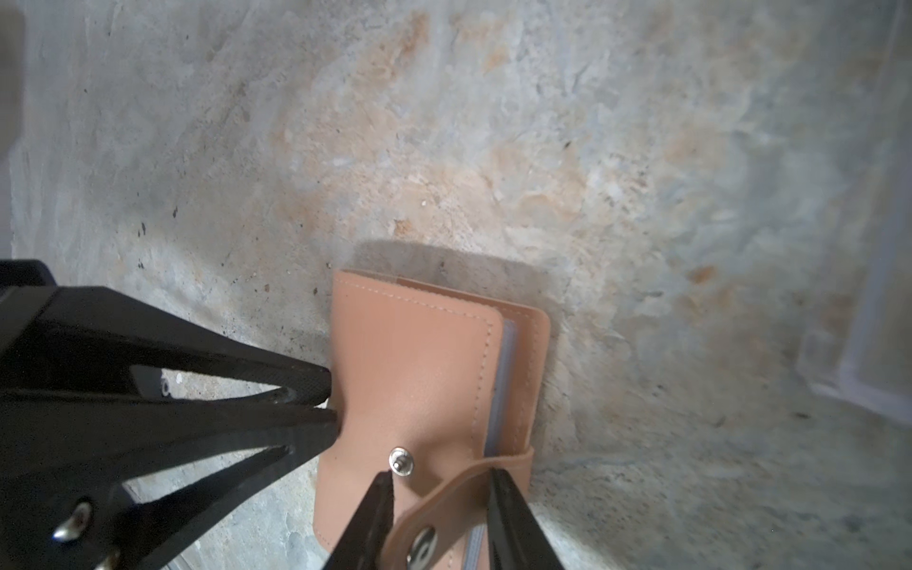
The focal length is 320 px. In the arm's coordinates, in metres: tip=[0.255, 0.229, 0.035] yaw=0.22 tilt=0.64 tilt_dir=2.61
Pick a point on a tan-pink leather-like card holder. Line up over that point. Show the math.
Tan-pink leather-like card holder: at (416, 335)
Where the gripper would land: (444, 485)
Offset right in the image ≈ -0.017 m
Offset up in the image ≈ 0.039 m
Image right, in the arm's axes = (cos(yaw), sin(yaw)) = (cos(0.22), sin(0.22)) = (0.976, 0.218)
Image up, in the arm's axes = (-sin(yaw), cos(yaw)) = (-0.218, 0.976)
Move = offset right * image right + offset up * image up = -0.017 * (0.976, 0.218) + 0.039 * (-0.218, 0.976) = (-0.025, 0.034) m
Goal = tip + move = (0.255, 0.229) + (-0.025, 0.034) = (0.230, 0.263) m
Length of the move = sqrt((-0.025)^2 + 0.034^2) = 0.042 m
Lined up to begin with (within 0.02 m)? 0.042 >= 0.02, so no
